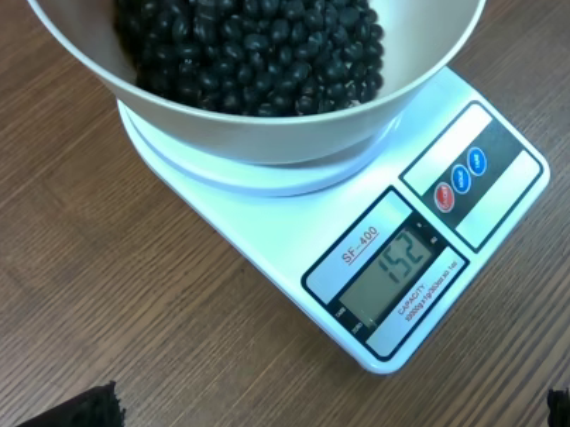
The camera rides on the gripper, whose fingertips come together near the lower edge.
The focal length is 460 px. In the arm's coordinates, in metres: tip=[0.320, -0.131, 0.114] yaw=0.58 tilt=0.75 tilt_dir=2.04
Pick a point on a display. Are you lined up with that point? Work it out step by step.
Display: at (392, 271)
Where the gripper would land if lowered vertically: (316, 399)
Offset right in the image ≈ 0.034 m
Offset up in the image ≈ 0.060 m
Image right, in the arm's axes = (cos(yaw), sin(yaw)) = (cos(0.58), sin(0.58)) = (0.836, 0.548)
Image up, in the arm's axes = (-sin(yaw), cos(yaw)) = (-0.548, 0.836)
Move = offset right × image right + offset up × image up = 0.034 × (0.836, 0.548) + 0.060 × (-0.548, 0.836) = (-0.004, 0.069) m
Goal = tip + move = (0.320, -0.131) + (-0.004, 0.069) = (0.316, -0.062) m
Length of the move = √((-0.004)² + 0.069²) = 0.069 m
Lined up (within 0.02 m)? 0.069 ≥ 0.02, so no
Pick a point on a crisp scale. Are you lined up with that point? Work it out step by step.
Crisp scale: at (374, 226)
Where the gripper would land if lowered vertically: (316, 399)
Offset right in the image ≈ 0.026 m
Offset up in the image ≈ 0.081 m
Image right, in the arm's axes = (cos(yaw), sin(yaw)) = (cos(0.58), sin(0.58)) = (0.836, 0.548)
Image up, in the arm's axes = (-sin(yaw), cos(yaw)) = (-0.548, 0.836)
Move = offset right × image right + offset up × image up = 0.026 × (0.836, 0.548) + 0.081 × (-0.548, 0.836) = (-0.023, 0.082) m
Goal = tip + move = (0.320, -0.131) + (-0.023, 0.082) = (0.297, -0.049) m
Length of the move = √((-0.023)² + 0.082²) = 0.085 m
Lined up (within 0.02 m)? 0.085 ≥ 0.02, so no
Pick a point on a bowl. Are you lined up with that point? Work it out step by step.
Bowl: at (426, 24)
Where the gripper would land if lowered vertically: (316, 399)
Offset right in the image ≈ 0.043 m
Offset up in the image ≈ 0.163 m
Image right, in the arm's axes = (cos(yaw), sin(yaw)) = (cos(0.58), sin(0.58)) = (0.836, 0.548)
Image up, in the arm's axes = (-sin(yaw), cos(yaw)) = (-0.548, 0.836)
Move = offset right × image right + offset up × image up = 0.043 × (0.836, 0.548) + 0.163 × (-0.548, 0.836) = (-0.053, 0.160) m
Goal = tip + move = (0.320, -0.131) + (-0.053, 0.160) = (0.267, 0.029) m
Length of the move = √((-0.053)² + 0.160²) = 0.169 m
Lined up (within 0.02 m)? 0.169 ≥ 0.02, so no
